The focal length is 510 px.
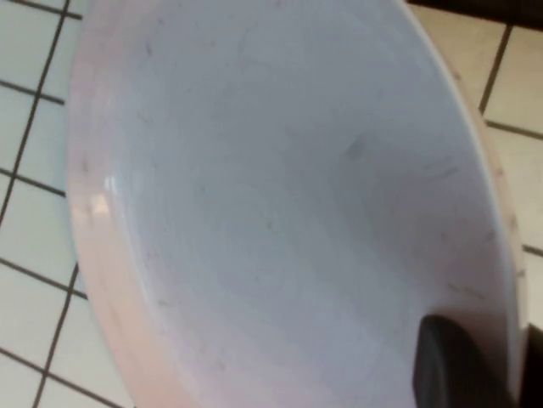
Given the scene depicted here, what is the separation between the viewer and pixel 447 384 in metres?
0.085

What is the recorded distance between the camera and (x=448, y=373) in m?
0.088

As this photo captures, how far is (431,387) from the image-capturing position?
99 mm

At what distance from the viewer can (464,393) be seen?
0.082 m

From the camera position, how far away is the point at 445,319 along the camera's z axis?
0.111m

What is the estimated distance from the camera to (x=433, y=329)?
0.344 feet

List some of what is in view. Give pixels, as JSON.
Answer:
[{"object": "plate", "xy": [281, 204]}]

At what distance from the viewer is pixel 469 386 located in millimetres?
84
